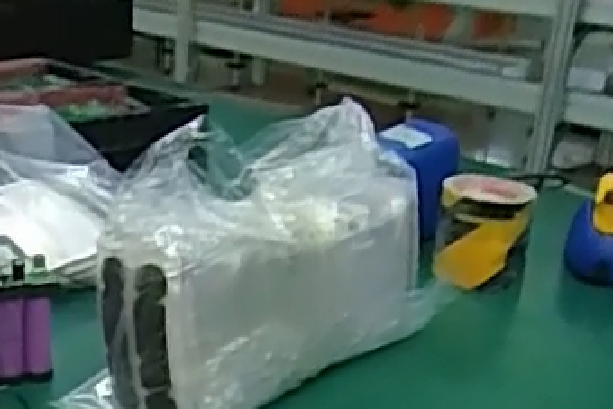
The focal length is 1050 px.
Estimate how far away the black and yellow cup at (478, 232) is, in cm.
102.0
